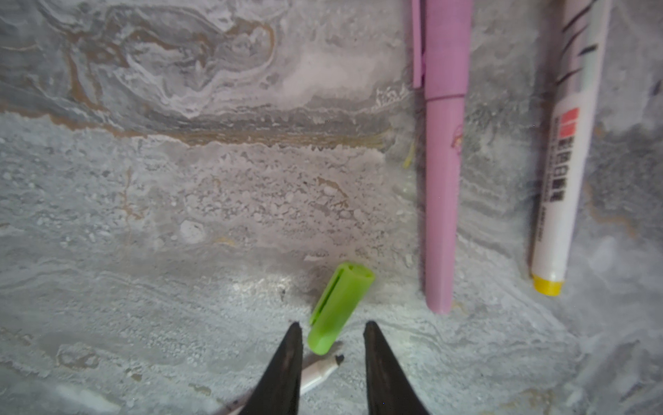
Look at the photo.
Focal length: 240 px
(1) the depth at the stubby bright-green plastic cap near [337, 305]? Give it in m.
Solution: about 0.099 m
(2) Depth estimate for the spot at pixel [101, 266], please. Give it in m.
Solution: about 0.107 m
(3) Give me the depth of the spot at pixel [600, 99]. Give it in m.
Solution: about 0.085 m
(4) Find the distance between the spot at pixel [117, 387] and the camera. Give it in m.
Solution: about 0.126 m
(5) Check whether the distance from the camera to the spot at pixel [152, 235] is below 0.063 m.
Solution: no
